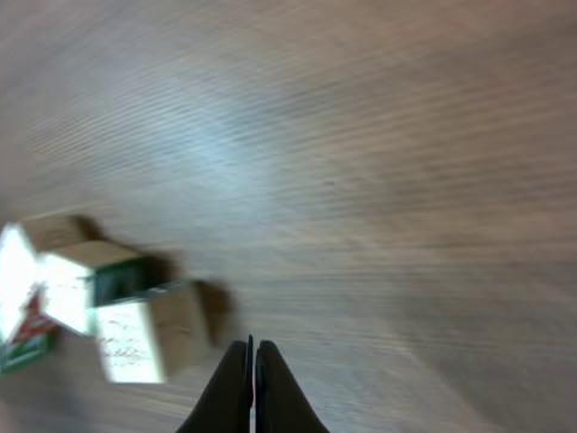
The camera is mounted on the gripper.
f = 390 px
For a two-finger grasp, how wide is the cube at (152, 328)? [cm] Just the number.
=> 4.1
